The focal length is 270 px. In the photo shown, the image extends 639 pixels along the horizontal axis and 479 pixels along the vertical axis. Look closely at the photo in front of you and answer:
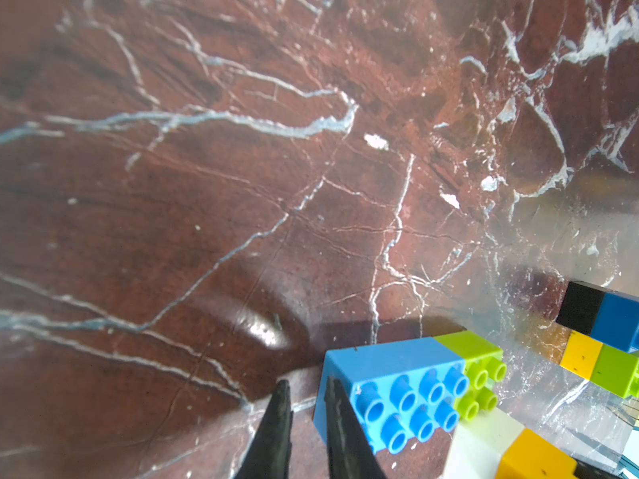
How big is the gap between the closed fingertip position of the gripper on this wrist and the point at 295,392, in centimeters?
1.2

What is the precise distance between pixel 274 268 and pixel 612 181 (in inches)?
10.43

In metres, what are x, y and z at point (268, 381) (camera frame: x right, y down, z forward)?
(-0.019, 0.049, 0.097)

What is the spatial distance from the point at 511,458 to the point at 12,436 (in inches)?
6.86

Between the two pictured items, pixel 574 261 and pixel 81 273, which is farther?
pixel 574 261

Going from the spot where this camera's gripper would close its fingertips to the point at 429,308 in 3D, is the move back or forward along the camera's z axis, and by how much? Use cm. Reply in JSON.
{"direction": "forward", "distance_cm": 3.9}

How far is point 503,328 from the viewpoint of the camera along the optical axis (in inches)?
6.98

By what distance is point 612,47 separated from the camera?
164 millimetres

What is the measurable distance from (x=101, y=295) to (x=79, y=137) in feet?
0.119

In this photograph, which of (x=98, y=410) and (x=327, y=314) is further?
(x=327, y=314)

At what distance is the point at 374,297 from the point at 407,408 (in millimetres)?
39

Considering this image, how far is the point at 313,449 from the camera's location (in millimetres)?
116

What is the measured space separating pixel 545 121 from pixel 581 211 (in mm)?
86

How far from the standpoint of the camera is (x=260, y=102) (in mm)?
75

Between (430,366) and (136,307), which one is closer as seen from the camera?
(136,307)

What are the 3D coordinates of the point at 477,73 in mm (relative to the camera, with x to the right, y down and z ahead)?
(66, -65, 115)

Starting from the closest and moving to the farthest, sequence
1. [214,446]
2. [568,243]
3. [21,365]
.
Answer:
[21,365], [214,446], [568,243]

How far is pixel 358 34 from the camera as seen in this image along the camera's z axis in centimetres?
8.5

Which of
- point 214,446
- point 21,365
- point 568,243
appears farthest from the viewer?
point 568,243

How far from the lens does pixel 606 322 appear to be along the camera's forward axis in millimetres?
193

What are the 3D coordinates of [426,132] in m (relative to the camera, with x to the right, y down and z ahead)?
(0.042, -0.040, 0.108)

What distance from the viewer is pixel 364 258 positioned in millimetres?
107

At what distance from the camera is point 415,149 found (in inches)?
4.23

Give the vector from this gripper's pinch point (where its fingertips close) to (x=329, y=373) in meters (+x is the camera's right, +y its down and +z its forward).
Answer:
(0.008, -0.002, 0.008)

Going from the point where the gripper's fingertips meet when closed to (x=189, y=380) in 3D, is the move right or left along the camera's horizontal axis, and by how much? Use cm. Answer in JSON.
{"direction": "left", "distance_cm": 3.6}

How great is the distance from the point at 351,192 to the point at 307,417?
0.087 meters

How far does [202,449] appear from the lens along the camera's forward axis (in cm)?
9.0
